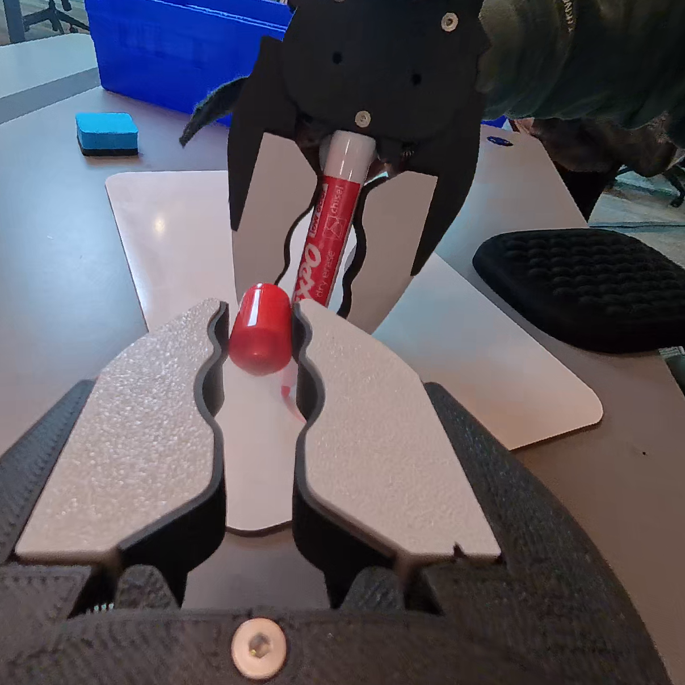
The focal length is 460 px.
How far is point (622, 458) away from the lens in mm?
259

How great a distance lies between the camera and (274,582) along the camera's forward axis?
16.1 centimetres

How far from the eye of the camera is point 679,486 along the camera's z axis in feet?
0.835

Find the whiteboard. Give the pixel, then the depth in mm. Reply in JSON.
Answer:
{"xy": [484, 369], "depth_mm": 281}

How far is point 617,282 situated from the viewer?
364mm

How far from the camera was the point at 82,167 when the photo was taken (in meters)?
0.348

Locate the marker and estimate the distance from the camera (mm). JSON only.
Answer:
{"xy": [331, 239], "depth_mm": 191}

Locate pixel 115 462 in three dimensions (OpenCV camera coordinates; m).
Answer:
(-0.039, 0.020, 0.071)

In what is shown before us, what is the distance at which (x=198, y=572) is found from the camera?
0.509 ft

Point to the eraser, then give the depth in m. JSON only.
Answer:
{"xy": [106, 133], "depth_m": 0.365}

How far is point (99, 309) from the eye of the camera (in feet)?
0.766

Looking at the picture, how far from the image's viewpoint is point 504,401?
0.870 feet

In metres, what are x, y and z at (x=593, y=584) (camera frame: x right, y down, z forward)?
(0.031, 0.032, 0.068)

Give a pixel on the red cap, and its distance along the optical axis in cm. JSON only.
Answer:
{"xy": [260, 331], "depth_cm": 12.1}
